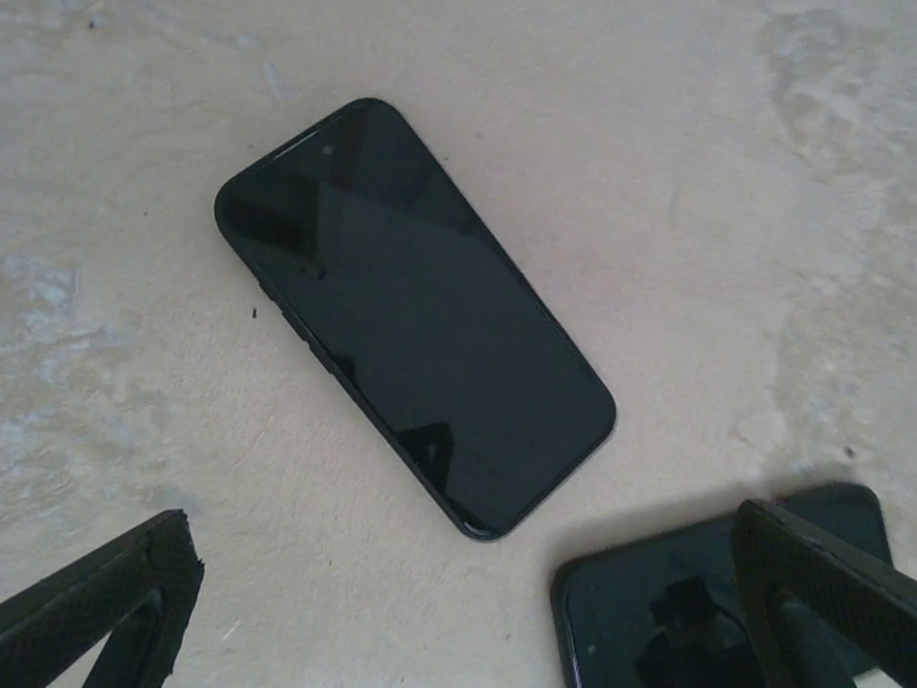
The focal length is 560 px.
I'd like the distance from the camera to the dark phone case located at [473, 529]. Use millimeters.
193mm
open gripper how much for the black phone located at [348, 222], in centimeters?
7cm
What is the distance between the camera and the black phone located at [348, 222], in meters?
0.19m
